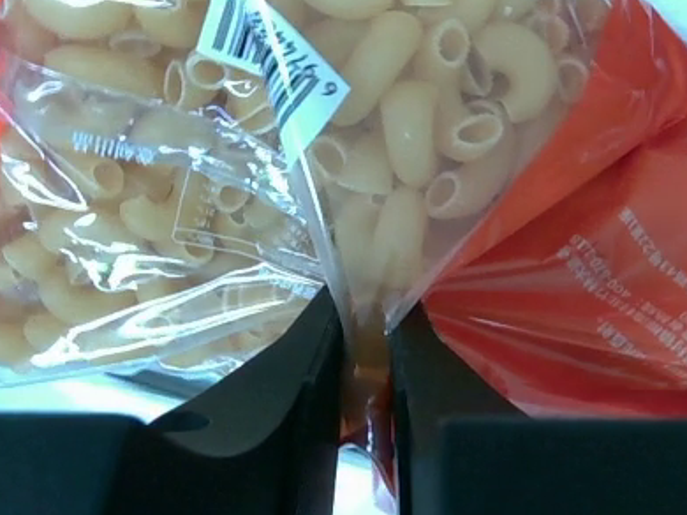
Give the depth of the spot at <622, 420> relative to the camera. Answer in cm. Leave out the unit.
3.3
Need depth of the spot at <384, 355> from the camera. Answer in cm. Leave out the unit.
12.6
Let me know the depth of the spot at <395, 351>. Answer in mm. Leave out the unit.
103
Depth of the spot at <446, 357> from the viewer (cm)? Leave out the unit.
9.9
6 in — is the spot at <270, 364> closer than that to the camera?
yep
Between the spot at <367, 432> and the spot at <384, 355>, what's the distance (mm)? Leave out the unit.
15
